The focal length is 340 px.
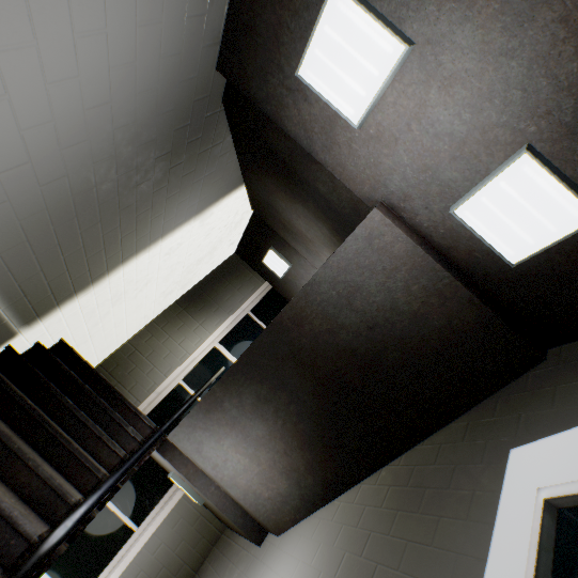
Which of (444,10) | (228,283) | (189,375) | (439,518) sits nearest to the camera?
(444,10)

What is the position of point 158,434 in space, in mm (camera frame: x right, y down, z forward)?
(-721, 804, 1955)

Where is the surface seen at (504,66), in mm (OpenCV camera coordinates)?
(983, -1012, 1488)

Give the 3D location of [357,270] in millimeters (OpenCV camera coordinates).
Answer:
(489, -132, 2411)

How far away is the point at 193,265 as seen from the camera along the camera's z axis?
5482mm

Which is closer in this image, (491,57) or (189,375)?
(491,57)

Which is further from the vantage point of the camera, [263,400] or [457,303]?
[263,400]

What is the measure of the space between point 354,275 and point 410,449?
1.49 m

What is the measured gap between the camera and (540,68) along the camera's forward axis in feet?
4.67

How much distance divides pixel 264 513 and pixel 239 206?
12.7 feet

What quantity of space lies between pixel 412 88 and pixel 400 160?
0.40 m

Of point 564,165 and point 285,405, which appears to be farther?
point 285,405

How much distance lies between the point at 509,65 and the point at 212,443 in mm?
3616

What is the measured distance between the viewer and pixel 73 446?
2584mm

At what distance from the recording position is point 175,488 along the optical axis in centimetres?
513

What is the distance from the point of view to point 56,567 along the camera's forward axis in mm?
4395

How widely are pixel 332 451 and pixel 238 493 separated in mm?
1210

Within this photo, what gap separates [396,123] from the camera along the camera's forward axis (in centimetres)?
192

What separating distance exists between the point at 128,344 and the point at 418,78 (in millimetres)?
5403

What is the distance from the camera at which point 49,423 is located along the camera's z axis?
2.59m

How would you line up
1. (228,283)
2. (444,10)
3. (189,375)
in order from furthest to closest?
(228,283) → (189,375) → (444,10)

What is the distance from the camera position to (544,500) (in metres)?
0.87

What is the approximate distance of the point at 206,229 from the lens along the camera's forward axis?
4.71 m
